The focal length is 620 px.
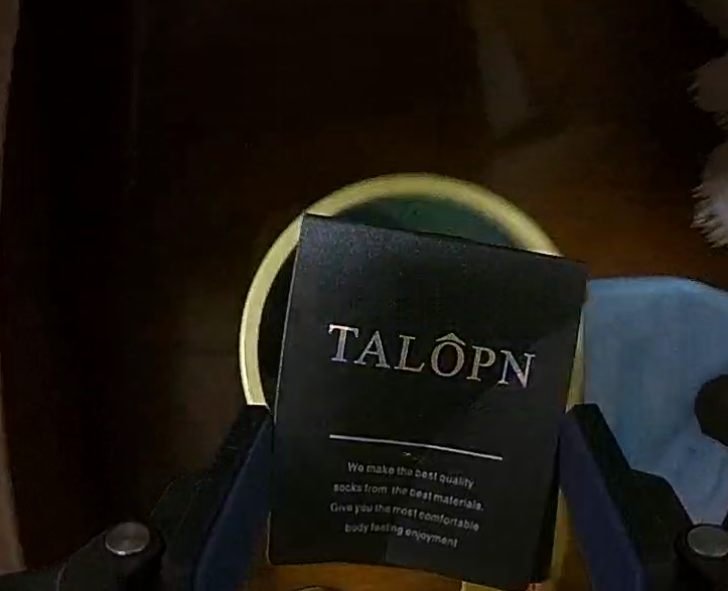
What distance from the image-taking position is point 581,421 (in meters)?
0.112

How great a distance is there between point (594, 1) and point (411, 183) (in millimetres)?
507

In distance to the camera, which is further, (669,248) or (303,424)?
(669,248)

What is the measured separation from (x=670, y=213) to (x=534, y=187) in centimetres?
19.4

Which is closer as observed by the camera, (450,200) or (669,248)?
(450,200)

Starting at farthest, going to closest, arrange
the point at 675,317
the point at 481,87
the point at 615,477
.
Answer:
the point at 481,87
the point at 675,317
the point at 615,477

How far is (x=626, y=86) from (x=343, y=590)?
695 millimetres

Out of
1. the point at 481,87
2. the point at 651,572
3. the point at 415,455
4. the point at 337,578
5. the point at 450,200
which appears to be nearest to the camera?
the point at 651,572

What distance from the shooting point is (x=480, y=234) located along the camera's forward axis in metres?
0.475

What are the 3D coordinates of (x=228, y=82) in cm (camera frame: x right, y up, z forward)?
(-15.1, 23.0, 63.8)

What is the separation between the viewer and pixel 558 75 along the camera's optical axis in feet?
2.306

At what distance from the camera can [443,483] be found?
0.115 m

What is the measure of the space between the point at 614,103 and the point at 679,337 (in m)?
0.662

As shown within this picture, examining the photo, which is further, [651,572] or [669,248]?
[669,248]

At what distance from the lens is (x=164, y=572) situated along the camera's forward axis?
7.6 centimetres

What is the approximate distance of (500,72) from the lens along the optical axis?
69.1cm

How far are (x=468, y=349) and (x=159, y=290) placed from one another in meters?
0.544

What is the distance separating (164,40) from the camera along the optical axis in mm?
631

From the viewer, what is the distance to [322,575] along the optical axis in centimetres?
60.5

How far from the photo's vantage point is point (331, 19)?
0.663 metres

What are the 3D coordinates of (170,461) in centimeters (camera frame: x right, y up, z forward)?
(-19.8, -17.0, 59.8)

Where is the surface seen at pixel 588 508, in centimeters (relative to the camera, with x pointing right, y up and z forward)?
(3.8, -3.7, 9.8)

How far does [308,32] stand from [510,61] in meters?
0.242
